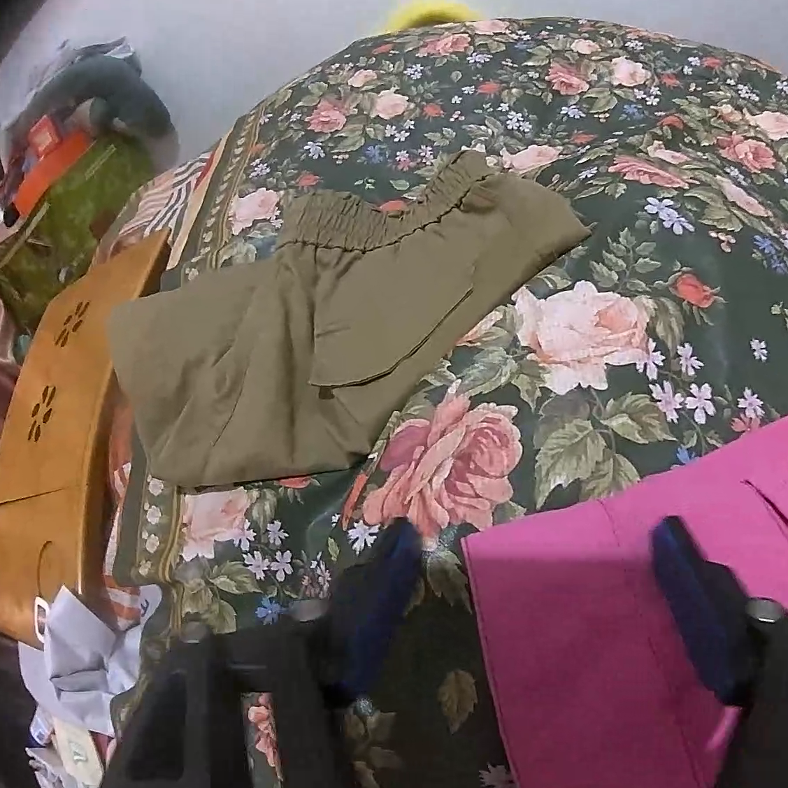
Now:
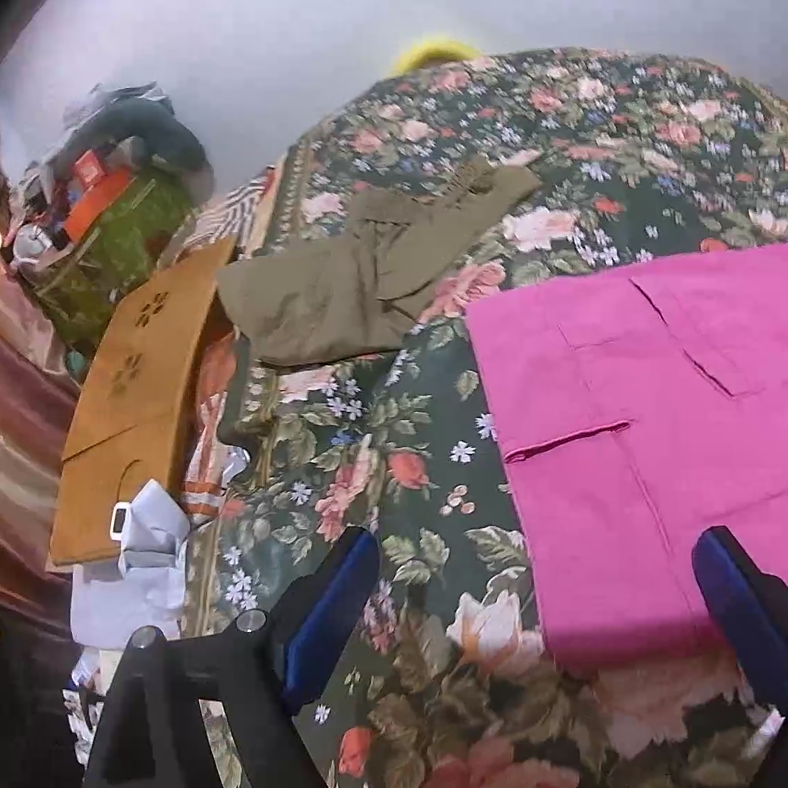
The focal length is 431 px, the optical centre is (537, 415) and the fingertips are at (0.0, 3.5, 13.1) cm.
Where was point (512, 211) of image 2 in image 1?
[532, 281]
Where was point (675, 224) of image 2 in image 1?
[787, 334]
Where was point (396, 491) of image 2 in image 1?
out of view
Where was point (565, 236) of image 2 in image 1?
[632, 361]
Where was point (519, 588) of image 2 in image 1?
out of view
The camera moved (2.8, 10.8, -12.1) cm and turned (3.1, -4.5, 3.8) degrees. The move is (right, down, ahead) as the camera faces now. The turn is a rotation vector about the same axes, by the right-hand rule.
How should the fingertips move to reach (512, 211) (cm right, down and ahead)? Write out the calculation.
In image 1: (532, 281)
Lens distortion: too large to triangulate
Estimated depth ≈ 30.6 cm
Right of the camera ≈ -2.0 cm
Down from the camera ≈ -15.8 cm
Offset = (right, down, depth) − fingertips = (-2.0, -15.8, 30.6) − (0.0, 3.5, 13.1) = (-2.0, -19.3, 17.5) cm
If I closed now, would that point be between the fingertips? no
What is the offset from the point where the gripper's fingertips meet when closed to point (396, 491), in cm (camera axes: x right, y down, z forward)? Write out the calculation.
In image 1: out of view, so can't triangulate
Estimated depth ≈ 18.0 cm
Right of the camera ≈ -6.2 cm
Down from the camera ≈ 3.3 cm
Offset = (right, down, depth) − fingertips = (-6.2, 3.3, 18.0) − (0.0, 3.5, 13.1) = (-6.2, -0.2, 4.9) cm
If I closed now, would that point be between the fingertips? no
